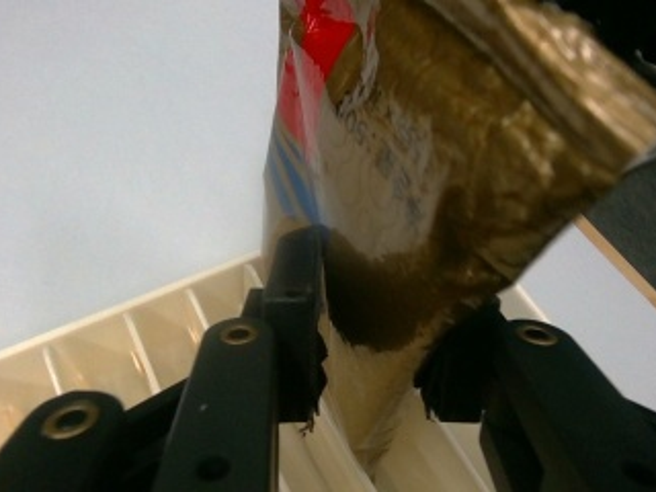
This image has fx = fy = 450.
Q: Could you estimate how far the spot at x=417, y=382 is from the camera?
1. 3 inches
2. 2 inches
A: 1.
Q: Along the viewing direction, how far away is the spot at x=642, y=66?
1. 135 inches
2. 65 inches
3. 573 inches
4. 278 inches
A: 2.
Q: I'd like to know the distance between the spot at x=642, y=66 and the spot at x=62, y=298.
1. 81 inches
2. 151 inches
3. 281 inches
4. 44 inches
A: 1.
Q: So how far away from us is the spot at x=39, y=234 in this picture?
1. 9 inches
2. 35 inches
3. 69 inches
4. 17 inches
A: 1.
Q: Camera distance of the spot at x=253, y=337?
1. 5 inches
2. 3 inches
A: 2.
